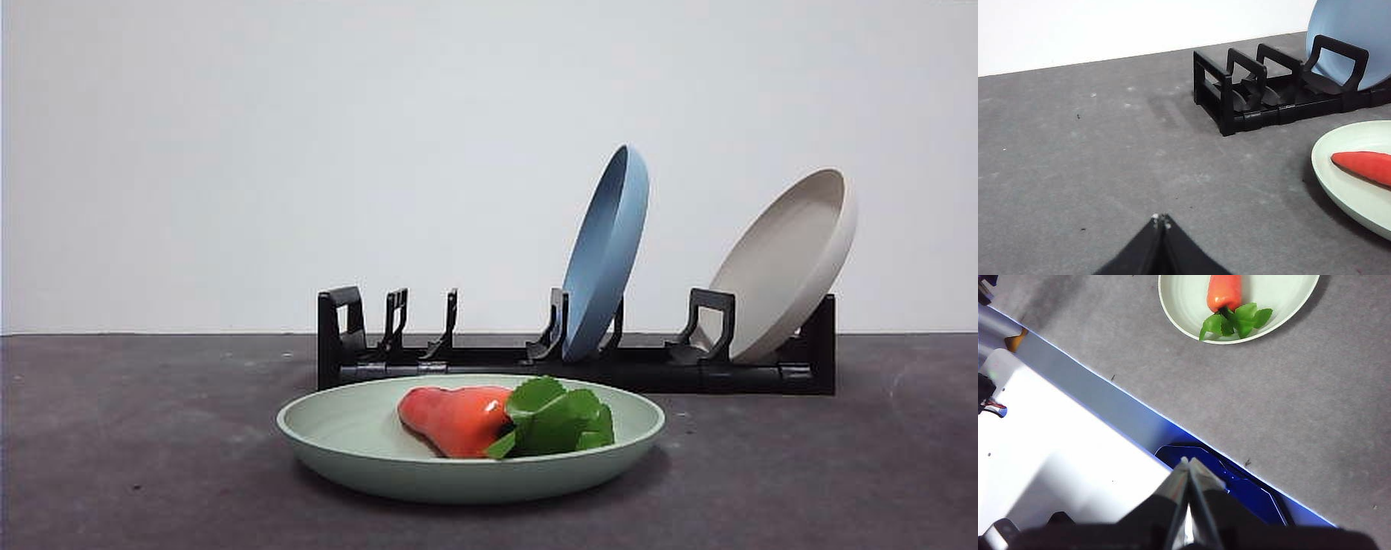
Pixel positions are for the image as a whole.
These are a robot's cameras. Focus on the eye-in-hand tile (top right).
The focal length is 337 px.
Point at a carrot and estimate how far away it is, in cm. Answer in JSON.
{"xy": [1369, 166], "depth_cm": 31.9}
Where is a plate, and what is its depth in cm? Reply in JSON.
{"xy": [1348, 179], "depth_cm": 33.2}
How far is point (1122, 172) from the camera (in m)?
0.372
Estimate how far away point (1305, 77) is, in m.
0.518
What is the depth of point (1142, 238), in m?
0.107
